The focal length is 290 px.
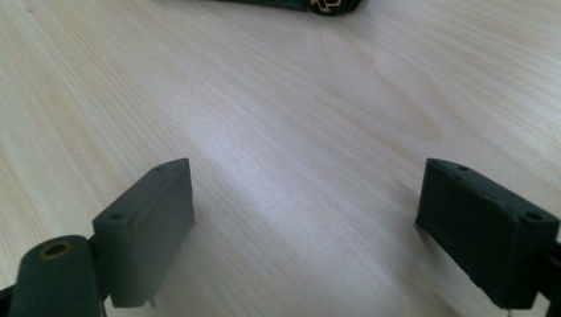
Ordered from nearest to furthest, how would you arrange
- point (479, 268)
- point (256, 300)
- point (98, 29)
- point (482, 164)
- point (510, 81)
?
point (479, 268) < point (256, 300) < point (482, 164) < point (510, 81) < point (98, 29)

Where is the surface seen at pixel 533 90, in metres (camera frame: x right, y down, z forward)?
(0.114, -0.030, 0.128)

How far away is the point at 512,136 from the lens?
0.382 feet

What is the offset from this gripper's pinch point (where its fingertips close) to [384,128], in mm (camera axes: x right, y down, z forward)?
(35, -19, 7)

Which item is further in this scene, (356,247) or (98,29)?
(98,29)

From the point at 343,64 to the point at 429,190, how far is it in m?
0.077

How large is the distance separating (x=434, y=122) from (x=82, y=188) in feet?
0.471

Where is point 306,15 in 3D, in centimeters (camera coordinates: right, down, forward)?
(1.4, -7.8, 15.6)

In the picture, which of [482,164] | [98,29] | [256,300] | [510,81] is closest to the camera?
[256,300]

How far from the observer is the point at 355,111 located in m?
0.124

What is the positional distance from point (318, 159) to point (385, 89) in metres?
0.049

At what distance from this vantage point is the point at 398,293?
90 millimetres

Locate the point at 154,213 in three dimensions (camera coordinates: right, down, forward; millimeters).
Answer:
(-28, 12, 65)

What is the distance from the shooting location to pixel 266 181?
10.9cm

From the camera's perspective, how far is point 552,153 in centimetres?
11.2

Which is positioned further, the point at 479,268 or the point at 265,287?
the point at 265,287

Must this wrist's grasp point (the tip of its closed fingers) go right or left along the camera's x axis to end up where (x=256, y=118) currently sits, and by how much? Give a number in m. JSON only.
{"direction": "left", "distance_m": 0.019}

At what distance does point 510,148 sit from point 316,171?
0.256 ft

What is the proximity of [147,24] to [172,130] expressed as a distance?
75 millimetres

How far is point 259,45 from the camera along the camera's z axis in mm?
145

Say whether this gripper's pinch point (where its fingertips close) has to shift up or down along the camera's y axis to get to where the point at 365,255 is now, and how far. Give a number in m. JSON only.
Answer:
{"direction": "down", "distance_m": 0.026}

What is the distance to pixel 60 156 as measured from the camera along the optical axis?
0.116 metres

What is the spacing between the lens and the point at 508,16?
0.153 m

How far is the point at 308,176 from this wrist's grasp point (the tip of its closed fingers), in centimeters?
0.3

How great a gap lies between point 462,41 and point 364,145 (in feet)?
0.276

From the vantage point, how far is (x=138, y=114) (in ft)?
0.412

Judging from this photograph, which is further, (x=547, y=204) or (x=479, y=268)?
(x=547, y=204)
